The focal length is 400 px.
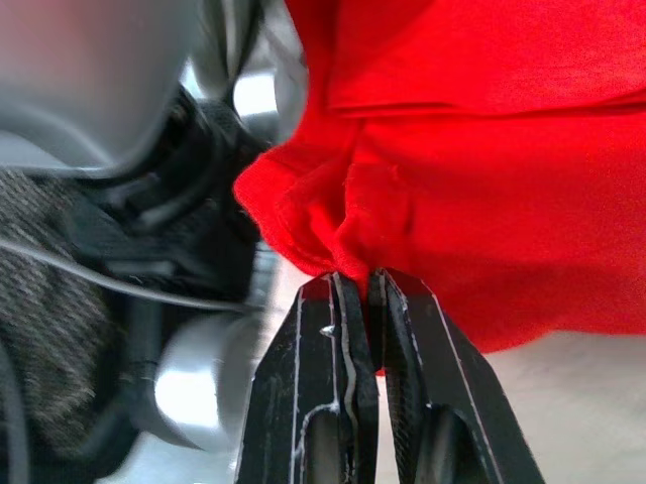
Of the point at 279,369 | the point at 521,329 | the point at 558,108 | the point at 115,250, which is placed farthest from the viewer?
the point at 115,250

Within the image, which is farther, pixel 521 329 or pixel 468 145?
pixel 468 145

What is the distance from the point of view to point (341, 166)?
0.13 meters

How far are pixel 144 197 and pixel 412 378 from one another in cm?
20.0

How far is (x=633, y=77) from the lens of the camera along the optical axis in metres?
0.12

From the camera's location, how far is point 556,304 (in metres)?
0.10

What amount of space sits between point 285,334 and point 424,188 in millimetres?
73

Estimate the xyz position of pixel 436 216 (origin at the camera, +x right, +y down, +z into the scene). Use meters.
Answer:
(0.034, -0.007, 0.116)

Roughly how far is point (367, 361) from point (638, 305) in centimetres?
7.4

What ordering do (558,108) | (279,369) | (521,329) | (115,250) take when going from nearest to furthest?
1. (279,369)
2. (521,329)
3. (558,108)
4. (115,250)

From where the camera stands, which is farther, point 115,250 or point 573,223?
point 115,250

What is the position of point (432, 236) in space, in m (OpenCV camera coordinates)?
(0.032, -0.001, 0.114)

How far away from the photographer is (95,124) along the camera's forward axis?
143mm

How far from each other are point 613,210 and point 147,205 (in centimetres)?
21.5

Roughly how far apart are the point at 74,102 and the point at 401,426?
0.472 feet

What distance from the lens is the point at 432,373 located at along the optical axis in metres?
0.06

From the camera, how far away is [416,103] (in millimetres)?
143

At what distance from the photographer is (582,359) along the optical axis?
10.7cm

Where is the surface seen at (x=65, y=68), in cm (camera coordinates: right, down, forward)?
(-8.3, -5.5, 12.5)

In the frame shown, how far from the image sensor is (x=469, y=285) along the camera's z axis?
10.5 cm

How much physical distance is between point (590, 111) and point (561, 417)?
9.4 centimetres

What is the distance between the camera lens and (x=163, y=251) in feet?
0.75

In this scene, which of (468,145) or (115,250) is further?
(115,250)
